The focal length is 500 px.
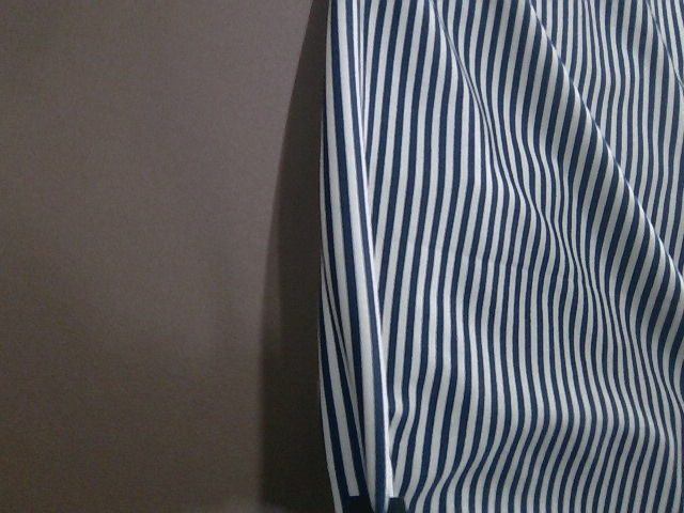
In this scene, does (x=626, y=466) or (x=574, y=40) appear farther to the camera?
(x=574, y=40)

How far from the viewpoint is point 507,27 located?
8.86 inches

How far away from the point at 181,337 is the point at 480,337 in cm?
11.8

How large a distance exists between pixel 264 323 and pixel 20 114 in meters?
0.103

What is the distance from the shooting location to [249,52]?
190 millimetres

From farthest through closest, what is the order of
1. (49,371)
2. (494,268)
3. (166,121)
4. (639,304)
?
(639,304)
(494,268)
(166,121)
(49,371)

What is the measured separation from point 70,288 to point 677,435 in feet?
0.882

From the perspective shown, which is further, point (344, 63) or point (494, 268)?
point (494, 268)

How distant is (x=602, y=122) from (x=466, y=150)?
0.088 metres

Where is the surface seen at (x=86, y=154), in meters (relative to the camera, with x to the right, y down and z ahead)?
(-0.084, -0.034, 0.163)

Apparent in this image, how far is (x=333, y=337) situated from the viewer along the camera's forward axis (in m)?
0.160

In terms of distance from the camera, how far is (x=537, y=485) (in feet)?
0.677

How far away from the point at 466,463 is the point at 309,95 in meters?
0.157

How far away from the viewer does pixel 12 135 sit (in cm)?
15.5

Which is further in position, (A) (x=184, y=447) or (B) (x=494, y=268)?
(B) (x=494, y=268)

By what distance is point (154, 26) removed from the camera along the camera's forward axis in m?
0.177

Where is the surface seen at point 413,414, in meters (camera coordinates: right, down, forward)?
(0.027, 0.059, 0.188)

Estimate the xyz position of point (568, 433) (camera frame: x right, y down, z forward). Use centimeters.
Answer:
(9.5, 7.4, 21.0)

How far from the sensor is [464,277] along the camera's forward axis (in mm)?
206

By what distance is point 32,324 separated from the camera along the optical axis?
0.491 ft

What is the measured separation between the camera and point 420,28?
20.6 centimetres

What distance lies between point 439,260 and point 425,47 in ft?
0.291

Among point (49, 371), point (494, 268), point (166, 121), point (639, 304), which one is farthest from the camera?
point (639, 304)
